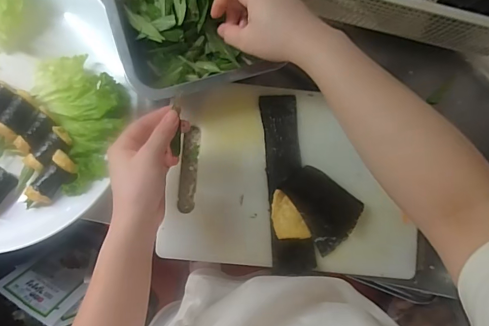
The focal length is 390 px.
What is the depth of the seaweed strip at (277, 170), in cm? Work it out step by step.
Edges: (280, 95), (295, 274)
Real span ≈ 21.4 cm
Span in pixels = √((295 − 280)² + (274 − 95)²) = 180 px
Distance from the camera = focal length × real span / span in pixels = 390 × 21.4 / 180 = 46.4 cm
